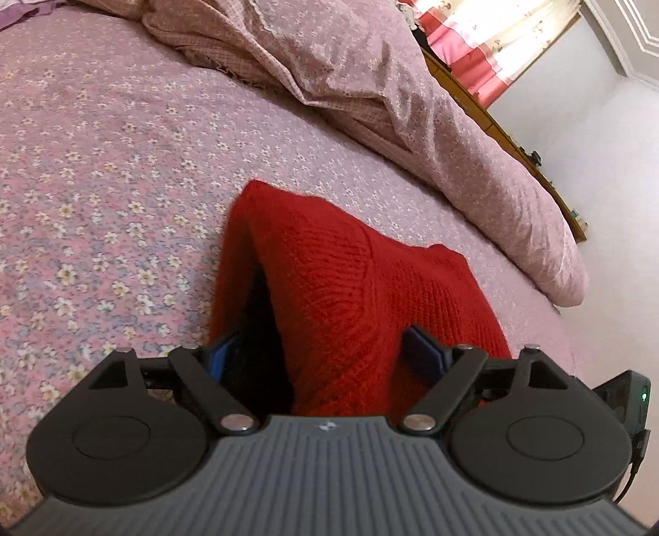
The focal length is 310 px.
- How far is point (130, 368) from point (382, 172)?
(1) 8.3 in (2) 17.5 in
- 2
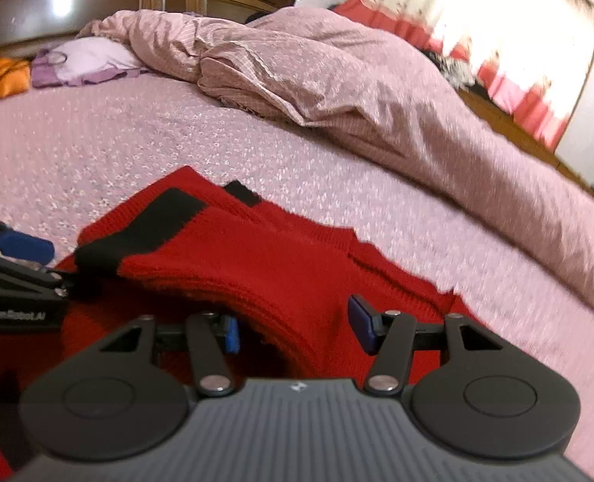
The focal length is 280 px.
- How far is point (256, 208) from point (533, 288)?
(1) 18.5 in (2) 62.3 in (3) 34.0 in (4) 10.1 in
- 1
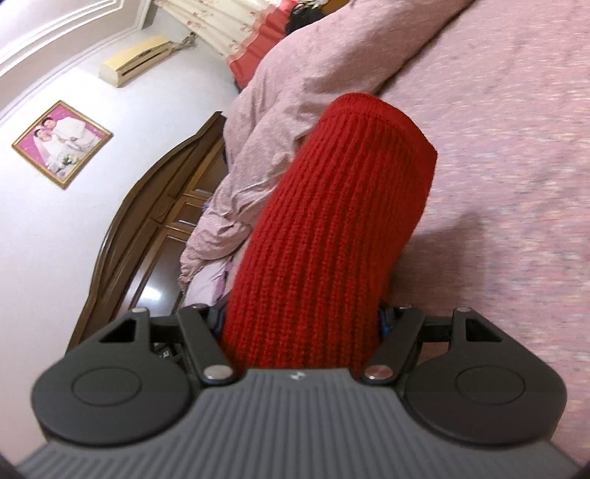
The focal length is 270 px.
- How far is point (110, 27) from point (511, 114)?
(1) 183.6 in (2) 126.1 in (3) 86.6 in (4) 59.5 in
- 2
